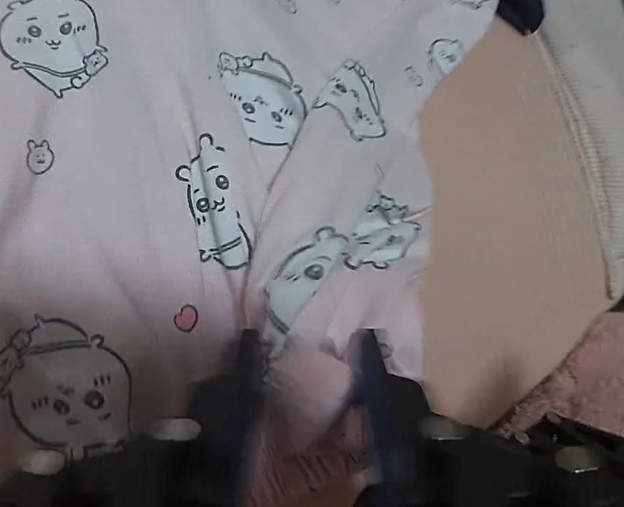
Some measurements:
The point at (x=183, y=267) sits 0.13 metres from the camera.
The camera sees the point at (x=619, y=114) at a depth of 0.42 metres.
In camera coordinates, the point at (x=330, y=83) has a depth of 0.19 metres.
